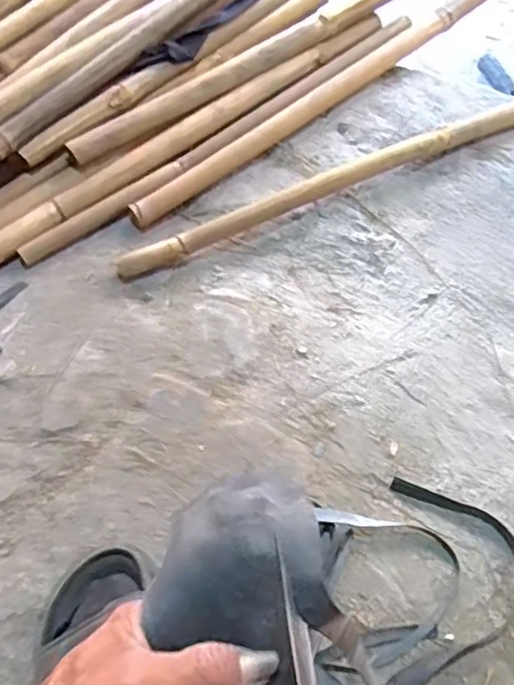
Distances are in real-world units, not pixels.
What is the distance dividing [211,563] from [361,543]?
0.346 meters

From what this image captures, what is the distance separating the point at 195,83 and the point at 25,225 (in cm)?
30.2

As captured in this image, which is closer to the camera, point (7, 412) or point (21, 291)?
point (7, 412)

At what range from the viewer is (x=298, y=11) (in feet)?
3.169

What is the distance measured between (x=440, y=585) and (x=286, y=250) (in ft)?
1.434

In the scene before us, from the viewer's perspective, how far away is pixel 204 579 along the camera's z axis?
0.330 m

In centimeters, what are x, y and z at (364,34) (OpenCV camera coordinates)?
(16.1, -46.1, 97.6)

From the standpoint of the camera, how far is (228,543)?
13.23 inches

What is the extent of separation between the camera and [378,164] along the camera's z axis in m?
0.857

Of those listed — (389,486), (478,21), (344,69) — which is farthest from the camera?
(478,21)

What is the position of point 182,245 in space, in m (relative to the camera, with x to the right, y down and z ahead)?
(-0.091, -0.120, 0.811)

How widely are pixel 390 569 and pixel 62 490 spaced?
33.9 centimetres

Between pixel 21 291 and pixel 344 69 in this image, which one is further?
pixel 344 69

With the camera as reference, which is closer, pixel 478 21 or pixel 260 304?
pixel 260 304

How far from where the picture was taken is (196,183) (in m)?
0.876

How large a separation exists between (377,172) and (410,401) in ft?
1.054

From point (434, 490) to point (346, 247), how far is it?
33.0 centimetres

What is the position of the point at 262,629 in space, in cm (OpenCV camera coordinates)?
(0.3, 14.1, 32.1)

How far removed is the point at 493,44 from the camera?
1.495 meters

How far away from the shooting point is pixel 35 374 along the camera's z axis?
739 millimetres

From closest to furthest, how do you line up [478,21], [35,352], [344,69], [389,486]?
[389,486]
[35,352]
[344,69]
[478,21]

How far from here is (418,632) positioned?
598 mm

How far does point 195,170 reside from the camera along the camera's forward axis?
0.879 metres
